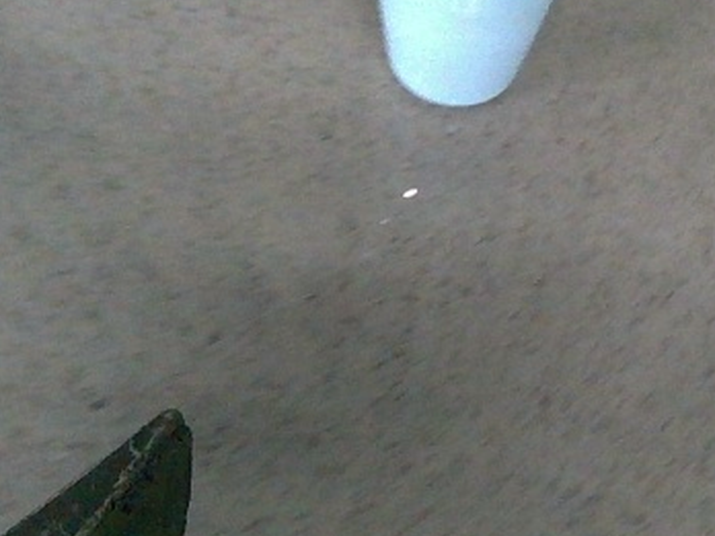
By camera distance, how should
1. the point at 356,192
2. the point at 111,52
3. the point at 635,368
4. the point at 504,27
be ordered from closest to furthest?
1. the point at 504,27
2. the point at 635,368
3. the point at 356,192
4. the point at 111,52

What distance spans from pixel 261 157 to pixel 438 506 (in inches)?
5.55

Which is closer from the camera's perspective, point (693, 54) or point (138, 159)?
point (138, 159)

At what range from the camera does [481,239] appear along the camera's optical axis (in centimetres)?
30.1

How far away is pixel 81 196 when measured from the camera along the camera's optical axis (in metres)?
0.300

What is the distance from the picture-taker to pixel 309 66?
32.8 cm

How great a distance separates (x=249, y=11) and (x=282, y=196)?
0.286ft

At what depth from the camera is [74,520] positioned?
0.082m

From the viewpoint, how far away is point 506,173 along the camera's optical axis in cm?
31.3

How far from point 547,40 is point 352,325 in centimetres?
15.4

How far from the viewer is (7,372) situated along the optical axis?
27.4 cm

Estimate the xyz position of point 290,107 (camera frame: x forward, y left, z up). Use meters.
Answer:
(0.320, 0.025, 0.062)

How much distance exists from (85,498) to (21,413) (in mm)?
201

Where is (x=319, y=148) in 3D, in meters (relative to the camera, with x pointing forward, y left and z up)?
(0.313, 0.014, 0.045)

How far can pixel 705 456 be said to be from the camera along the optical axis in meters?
0.272

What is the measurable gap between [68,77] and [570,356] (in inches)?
8.39

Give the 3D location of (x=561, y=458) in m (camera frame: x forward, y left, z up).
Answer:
(0.270, -0.069, -0.064)

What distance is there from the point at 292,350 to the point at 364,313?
2.8cm

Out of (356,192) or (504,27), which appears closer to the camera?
(504,27)

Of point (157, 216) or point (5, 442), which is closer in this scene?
point (5, 442)

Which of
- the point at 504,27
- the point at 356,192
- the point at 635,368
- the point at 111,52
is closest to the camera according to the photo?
the point at 504,27

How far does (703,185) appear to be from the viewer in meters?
0.316

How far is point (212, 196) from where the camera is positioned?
11.92 inches
